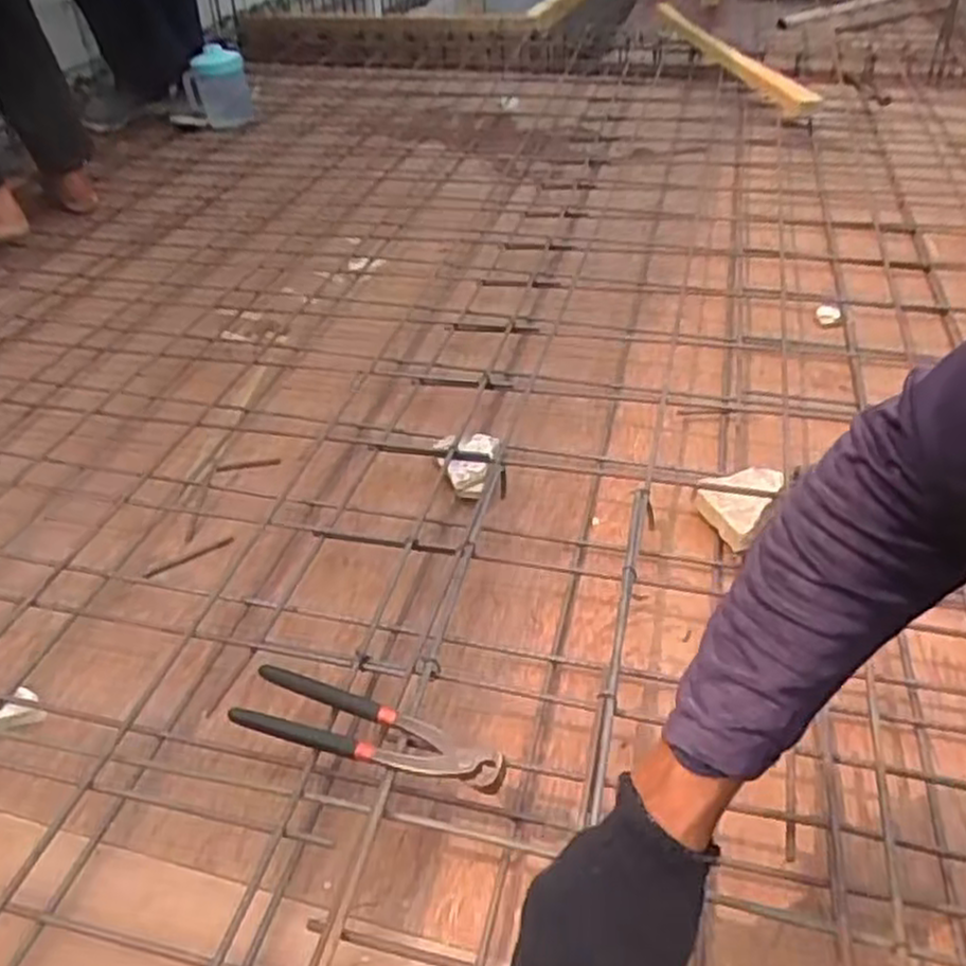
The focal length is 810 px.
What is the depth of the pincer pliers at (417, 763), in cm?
60.3
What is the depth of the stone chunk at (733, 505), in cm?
83.8
